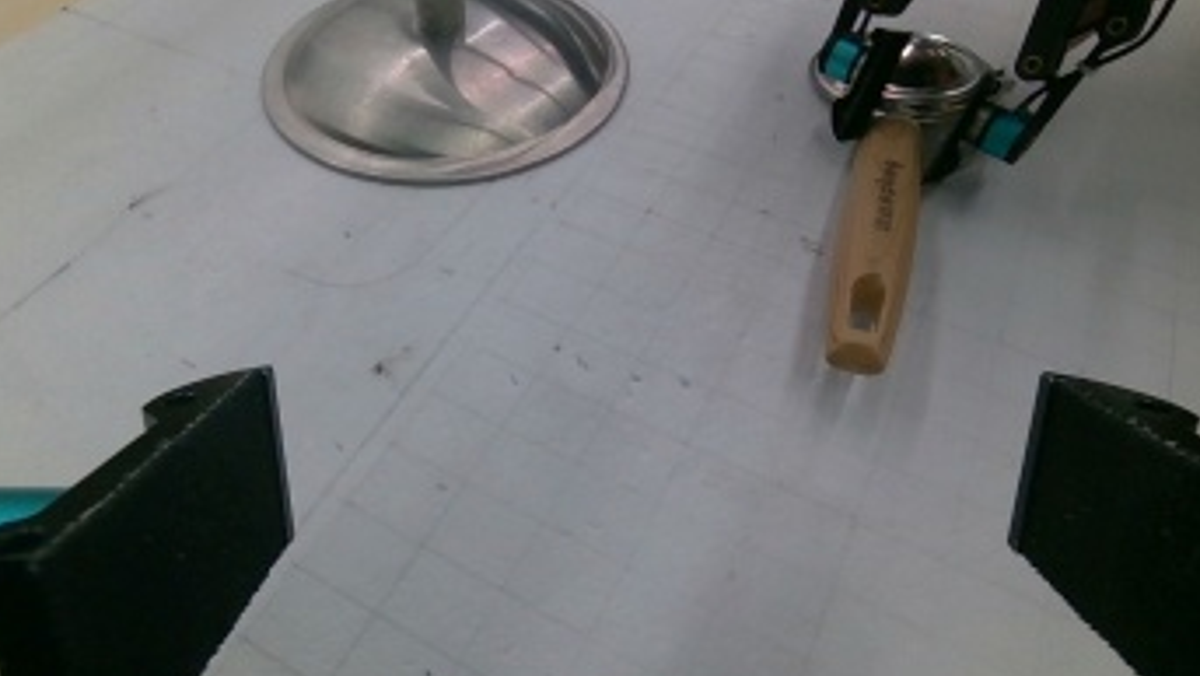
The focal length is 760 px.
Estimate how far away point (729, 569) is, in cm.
19.1
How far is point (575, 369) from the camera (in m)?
0.226
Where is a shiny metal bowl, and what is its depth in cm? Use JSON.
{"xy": [932, 71], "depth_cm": 29.3}
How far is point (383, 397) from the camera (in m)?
0.219
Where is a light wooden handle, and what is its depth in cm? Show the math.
Position in the image: (879, 236)
Edges: (834, 240), (911, 251)
Apparent size = √((911 - 834)² + (251 - 240)²) = 78 px
True size ≈ 2.2 cm
Distance from the camera = focal length × true size / apparent size = 760 × 2.2 / 78 = 21.4 cm
